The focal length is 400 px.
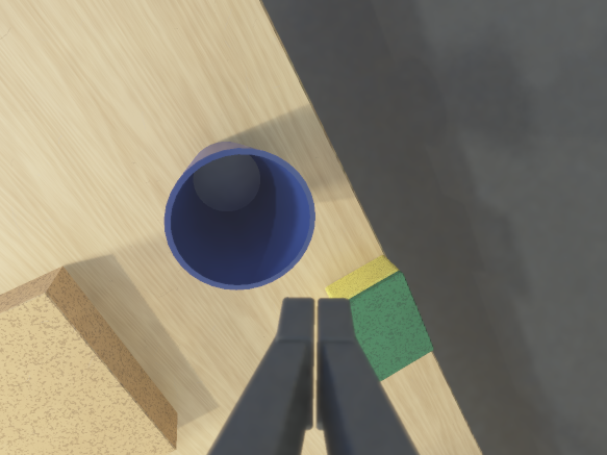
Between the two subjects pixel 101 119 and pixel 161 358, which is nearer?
pixel 101 119

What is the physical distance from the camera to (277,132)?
0.961 feet

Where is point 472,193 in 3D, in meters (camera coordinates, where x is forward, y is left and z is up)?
(0.419, -0.177, 0.036)

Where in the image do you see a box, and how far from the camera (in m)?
(61,389), 0.276 m

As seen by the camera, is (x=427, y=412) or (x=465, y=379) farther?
(x=465, y=379)

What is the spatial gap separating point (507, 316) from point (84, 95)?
1.693 feet

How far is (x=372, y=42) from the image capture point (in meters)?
0.437

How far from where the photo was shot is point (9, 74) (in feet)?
0.791

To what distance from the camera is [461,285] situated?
2.015ft

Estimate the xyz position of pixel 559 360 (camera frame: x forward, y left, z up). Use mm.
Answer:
(449, -289, -150)

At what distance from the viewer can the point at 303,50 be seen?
0.689 m

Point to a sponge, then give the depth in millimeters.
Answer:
[383,316], 328 millimeters

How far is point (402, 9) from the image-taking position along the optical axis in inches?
13.82

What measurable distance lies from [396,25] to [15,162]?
32.7cm

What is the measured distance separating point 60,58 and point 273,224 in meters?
0.161

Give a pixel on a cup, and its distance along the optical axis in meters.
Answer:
(238, 217), 0.291 meters

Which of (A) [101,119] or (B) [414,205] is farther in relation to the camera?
(B) [414,205]

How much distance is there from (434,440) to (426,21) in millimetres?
437

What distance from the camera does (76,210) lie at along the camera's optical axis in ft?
0.907

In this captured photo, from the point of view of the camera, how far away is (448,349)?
3.170ft
